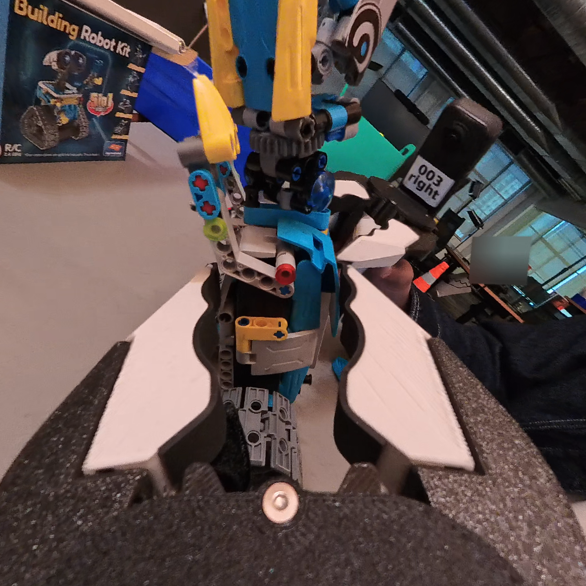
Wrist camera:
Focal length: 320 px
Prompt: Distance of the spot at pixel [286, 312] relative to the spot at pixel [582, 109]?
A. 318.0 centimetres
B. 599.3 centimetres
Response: B

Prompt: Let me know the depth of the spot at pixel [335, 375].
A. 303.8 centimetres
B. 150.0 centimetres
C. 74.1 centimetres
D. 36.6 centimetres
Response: D

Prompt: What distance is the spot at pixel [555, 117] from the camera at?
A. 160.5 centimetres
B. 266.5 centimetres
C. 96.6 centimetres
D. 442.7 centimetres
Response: D

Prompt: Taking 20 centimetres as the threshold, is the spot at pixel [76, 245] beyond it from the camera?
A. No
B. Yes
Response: B

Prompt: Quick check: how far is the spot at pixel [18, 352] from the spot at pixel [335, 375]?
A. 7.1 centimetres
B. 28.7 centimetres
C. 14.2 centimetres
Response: B

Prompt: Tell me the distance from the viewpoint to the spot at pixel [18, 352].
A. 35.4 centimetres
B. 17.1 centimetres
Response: B

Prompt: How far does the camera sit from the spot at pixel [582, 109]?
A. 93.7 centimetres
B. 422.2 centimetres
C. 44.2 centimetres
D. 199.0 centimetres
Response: B

